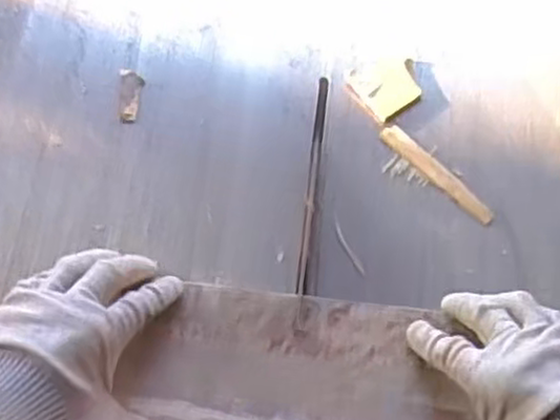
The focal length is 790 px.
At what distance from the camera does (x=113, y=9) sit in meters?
0.66

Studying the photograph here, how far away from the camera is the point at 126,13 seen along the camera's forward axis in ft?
2.16

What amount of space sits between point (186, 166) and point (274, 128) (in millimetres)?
76

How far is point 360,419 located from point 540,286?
171 millimetres

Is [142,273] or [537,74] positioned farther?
[537,74]

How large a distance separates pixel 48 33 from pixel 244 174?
0.684ft

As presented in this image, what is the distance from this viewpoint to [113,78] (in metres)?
0.63

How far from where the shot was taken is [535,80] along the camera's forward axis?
0.64m

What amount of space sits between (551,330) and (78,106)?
38.6cm

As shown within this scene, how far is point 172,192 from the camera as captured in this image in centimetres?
59.4

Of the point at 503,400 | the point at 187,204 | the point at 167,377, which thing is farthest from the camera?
the point at 187,204

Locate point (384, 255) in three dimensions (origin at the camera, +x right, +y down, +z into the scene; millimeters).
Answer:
(76, 33, 579)

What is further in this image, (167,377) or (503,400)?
(167,377)

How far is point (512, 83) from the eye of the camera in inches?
25.20

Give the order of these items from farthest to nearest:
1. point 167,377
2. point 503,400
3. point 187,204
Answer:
point 187,204 → point 167,377 → point 503,400

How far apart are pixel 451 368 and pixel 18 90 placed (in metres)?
0.39

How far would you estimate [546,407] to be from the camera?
435 mm

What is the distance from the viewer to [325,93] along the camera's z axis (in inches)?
24.93

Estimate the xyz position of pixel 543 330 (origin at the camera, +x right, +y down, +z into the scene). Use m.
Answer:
(0.158, 0.072, 0.479)

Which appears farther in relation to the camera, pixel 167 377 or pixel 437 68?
pixel 437 68

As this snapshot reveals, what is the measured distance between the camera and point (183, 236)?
1.900ft

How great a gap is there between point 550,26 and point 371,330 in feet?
1.02

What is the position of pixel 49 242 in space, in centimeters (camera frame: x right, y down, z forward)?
(-17.0, 2.4, 57.6)
